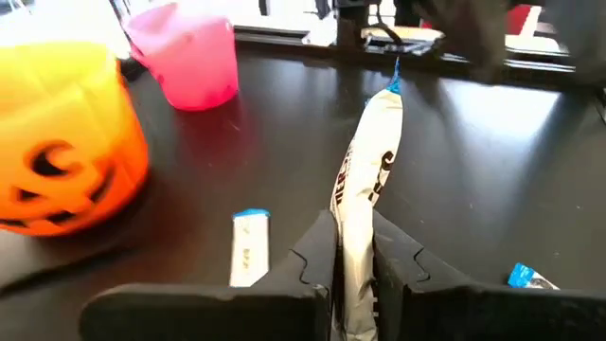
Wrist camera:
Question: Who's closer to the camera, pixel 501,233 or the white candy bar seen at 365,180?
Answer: The white candy bar seen at 365,180.

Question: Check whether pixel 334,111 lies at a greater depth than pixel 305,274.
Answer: Yes.

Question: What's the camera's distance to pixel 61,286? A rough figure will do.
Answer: 262 mm.

